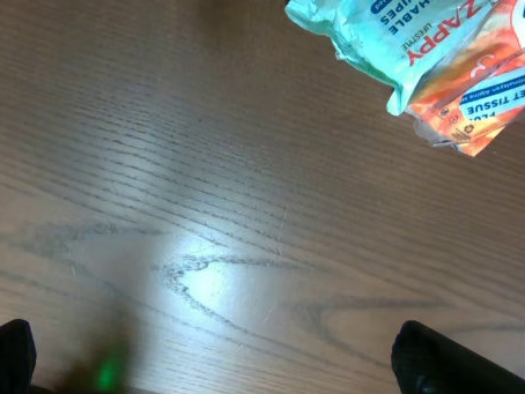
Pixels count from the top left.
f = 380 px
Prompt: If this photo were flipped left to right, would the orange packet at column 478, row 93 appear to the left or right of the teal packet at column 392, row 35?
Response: left

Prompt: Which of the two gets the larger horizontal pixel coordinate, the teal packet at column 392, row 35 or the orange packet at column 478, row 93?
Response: the orange packet

